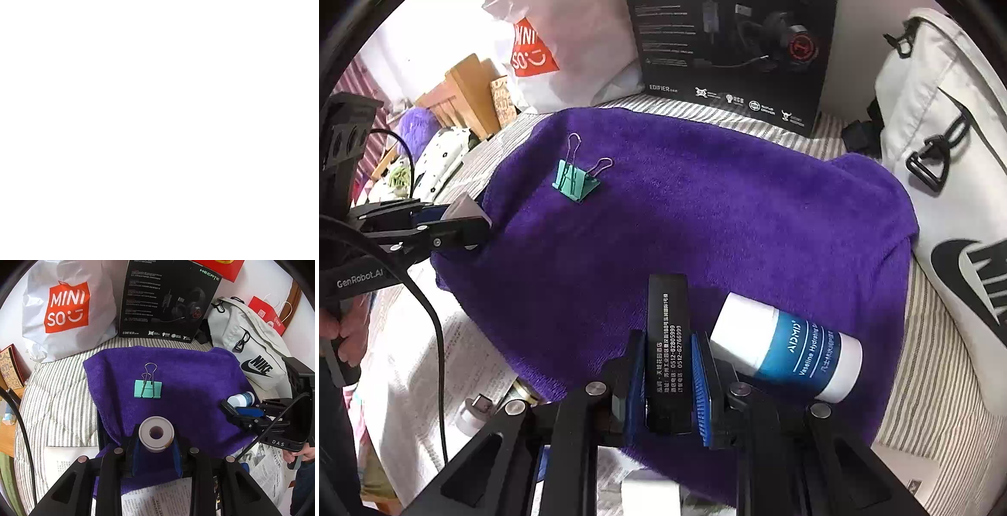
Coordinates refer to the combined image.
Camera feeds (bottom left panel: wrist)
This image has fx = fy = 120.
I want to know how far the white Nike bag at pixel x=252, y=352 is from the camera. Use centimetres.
24.5cm
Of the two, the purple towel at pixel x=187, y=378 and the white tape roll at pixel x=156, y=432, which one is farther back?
the purple towel
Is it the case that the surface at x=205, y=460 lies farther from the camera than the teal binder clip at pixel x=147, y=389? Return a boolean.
false
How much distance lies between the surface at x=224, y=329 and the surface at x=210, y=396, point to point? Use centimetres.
21.1cm
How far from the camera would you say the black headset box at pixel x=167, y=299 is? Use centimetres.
20.3cm
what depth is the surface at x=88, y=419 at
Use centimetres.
15.8cm
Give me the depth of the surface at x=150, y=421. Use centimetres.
10.2cm
